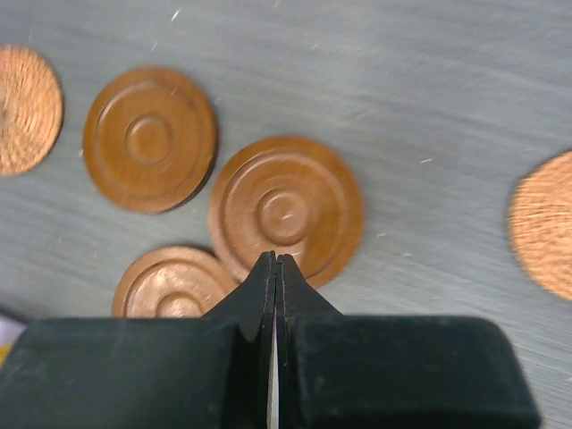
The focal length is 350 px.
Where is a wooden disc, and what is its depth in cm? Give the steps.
Position in the image: (287, 197)
Endpoints: (210, 203), (364, 216)
Span in pixels = sqrt((364 - 210)**2 + (216 - 203)**2) = 155 px
Physical span ~ 10.7 cm
Distance from the camera = focal length * physical span / span in pixels = 350 * 10.7 / 155 = 24.2 cm
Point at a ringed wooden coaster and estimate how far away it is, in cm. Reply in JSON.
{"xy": [180, 281], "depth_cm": 25.8}
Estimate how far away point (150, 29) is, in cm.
26.9
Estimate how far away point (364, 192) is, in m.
0.241
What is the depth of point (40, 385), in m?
0.031
